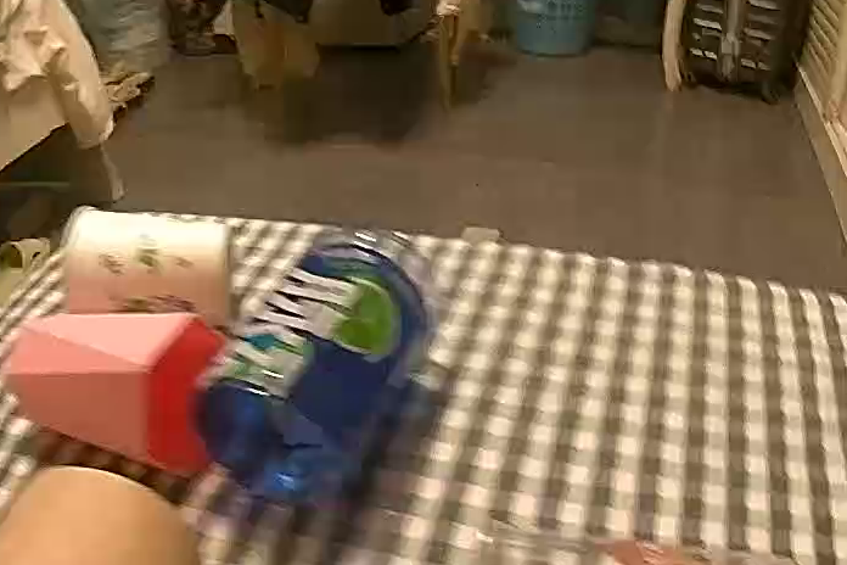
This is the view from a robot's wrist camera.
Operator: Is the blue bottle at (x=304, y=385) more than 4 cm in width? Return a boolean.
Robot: True
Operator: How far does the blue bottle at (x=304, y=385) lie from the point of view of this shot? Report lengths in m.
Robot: 0.254 m
